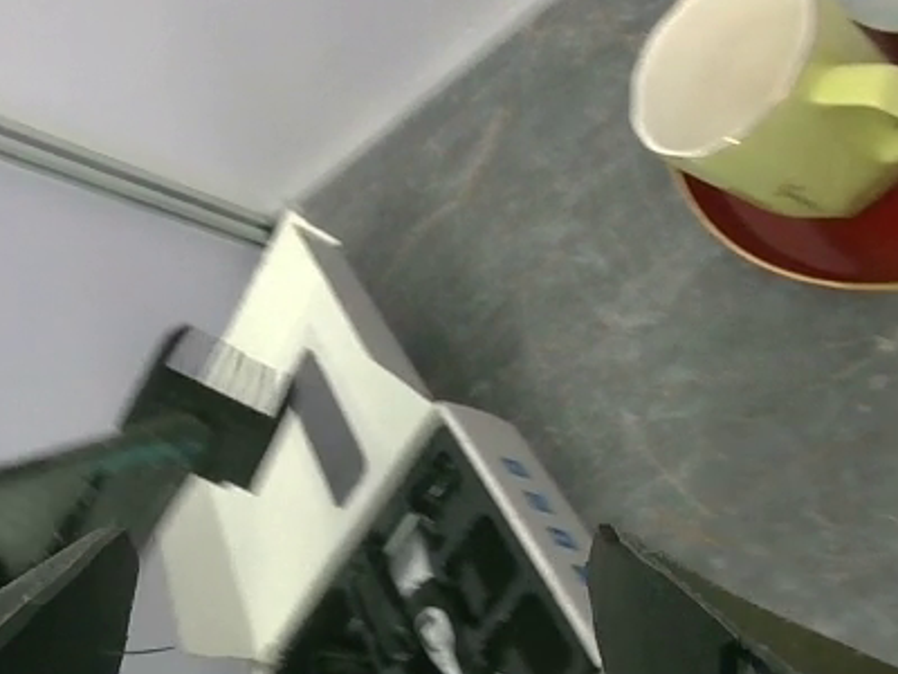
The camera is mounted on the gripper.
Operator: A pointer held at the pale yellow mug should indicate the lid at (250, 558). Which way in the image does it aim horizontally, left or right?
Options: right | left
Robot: left
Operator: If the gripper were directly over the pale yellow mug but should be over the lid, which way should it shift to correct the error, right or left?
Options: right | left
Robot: left
